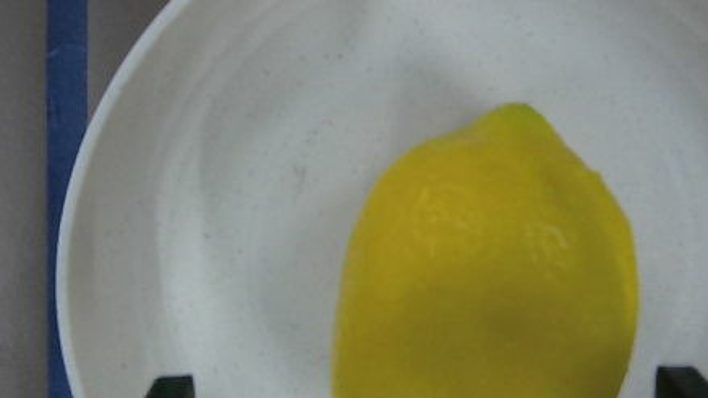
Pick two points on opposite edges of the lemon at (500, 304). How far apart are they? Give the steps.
Real size ≈ 5.9 cm
Opposite edges: (337, 304), (639, 304)
Size in pixels = 639 - 337 = 302 px
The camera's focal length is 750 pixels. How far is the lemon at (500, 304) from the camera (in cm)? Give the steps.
Distance from the camera = focal length * real size / size in pixels = 750 * 5.9 / 302 = 14.7 cm
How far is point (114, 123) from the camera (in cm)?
16.3
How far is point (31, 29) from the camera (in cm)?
18.6
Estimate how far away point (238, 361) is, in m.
0.20
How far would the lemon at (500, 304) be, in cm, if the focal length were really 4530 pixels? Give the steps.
Distance from the camera = focal length * real size / size in pixels = 4530 * 5.9 / 302 = 88.5 cm
